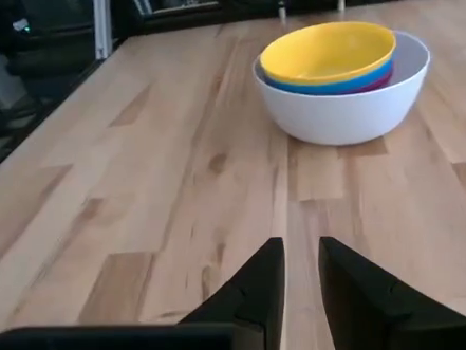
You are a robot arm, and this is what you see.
Q: If I'm looking through this camera, how far away is the blue bowl located at column 347, row 86 (metres)? Leave out the unit.
A: 0.272
Q: how far ahead of the gripper tips is the white bowl located at column 325, row 120 along its axis
Measure in metres. Leave out the unit.
A: 0.192
Q: Lateral shift needed to align the end effector with the blue bowl located at column 347, row 86 (metres)?
A: 0.052 to the right
Q: How much farther forward along the gripper's axis is the yellow bowl located at column 331, row 52 than the fingertips (metres)? Leave out the unit.
A: 0.289
